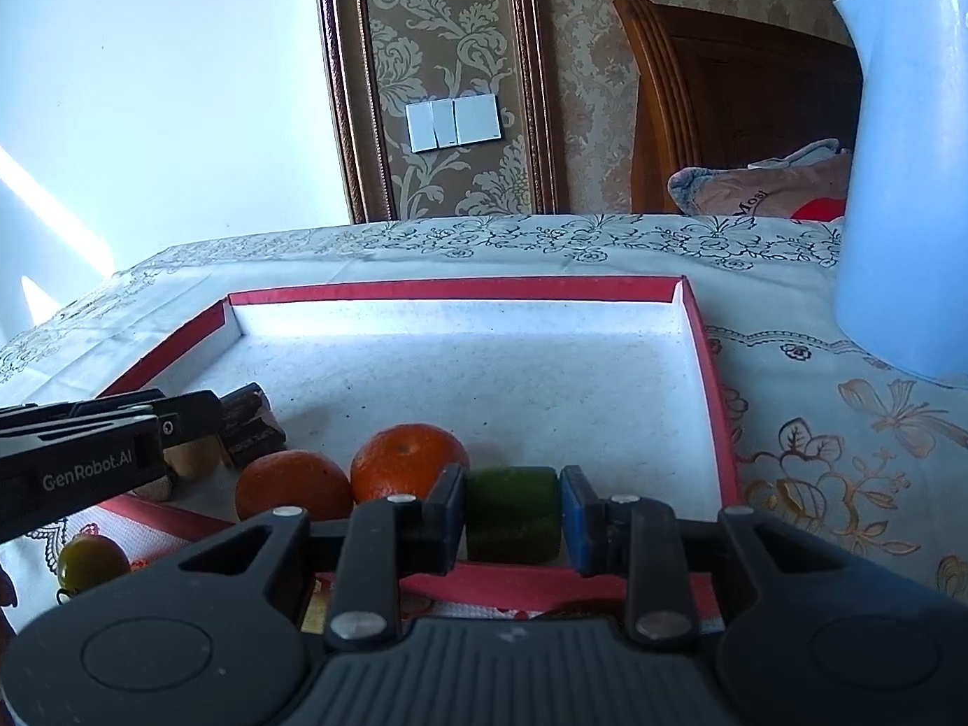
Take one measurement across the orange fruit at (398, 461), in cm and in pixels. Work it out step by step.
Real size ~ 4.1 cm
Endpoints: (351, 465), (468, 457)
Size in the image = sqrt((468 - 351)**2 + (465 - 457)**2) = 117 px
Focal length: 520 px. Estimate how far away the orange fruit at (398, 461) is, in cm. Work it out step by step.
Depth = focal length * real size / size in the image = 520 * 4.1 / 117 = 18.2 cm
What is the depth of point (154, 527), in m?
0.178
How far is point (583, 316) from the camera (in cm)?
29.0
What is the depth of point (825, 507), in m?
0.164
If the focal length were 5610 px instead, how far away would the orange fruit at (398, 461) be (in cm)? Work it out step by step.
Depth = focal length * real size / size in the image = 5610 * 4.1 / 117 = 196.6 cm
